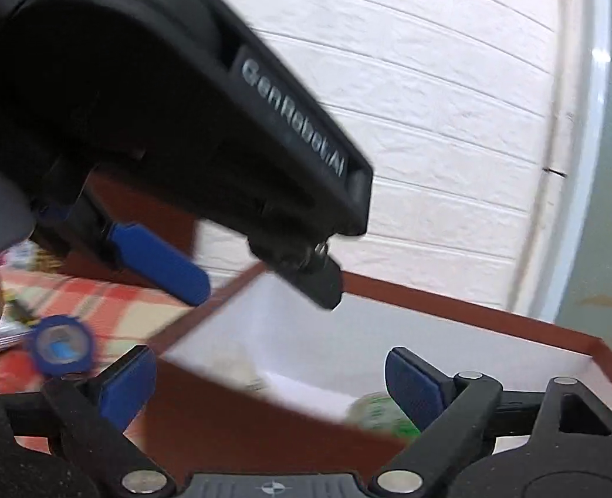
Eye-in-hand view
| depth to the surface at column 536, row 310 (meters) | 0.615 |
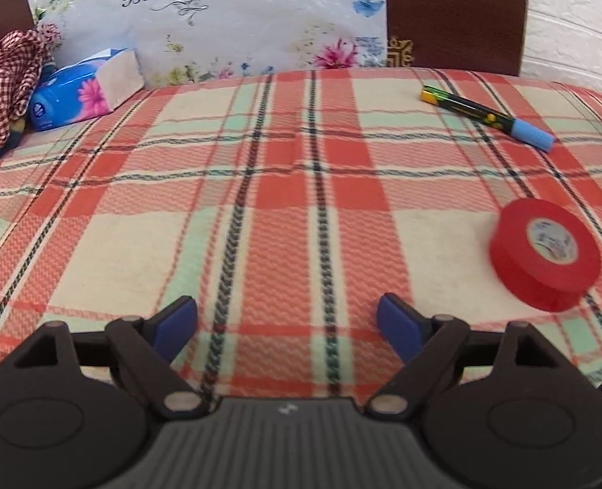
| depth to the surface at column 384, row 129 (meters) | 0.276 |
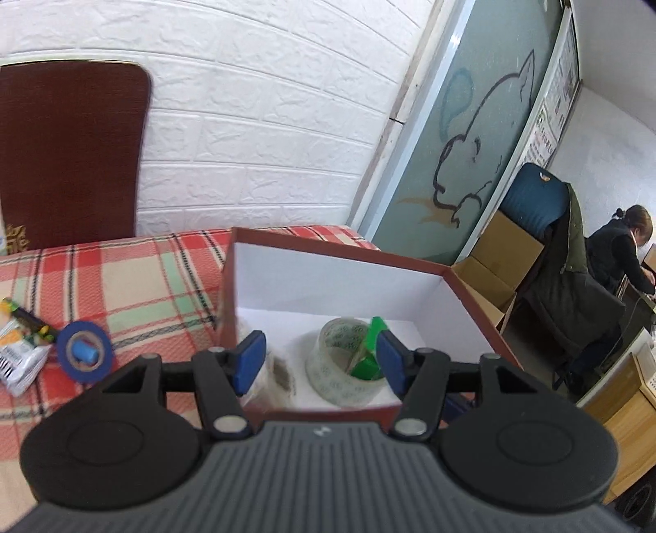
| depth to the surface at column 231, row 135 (meters) | 0.423 |
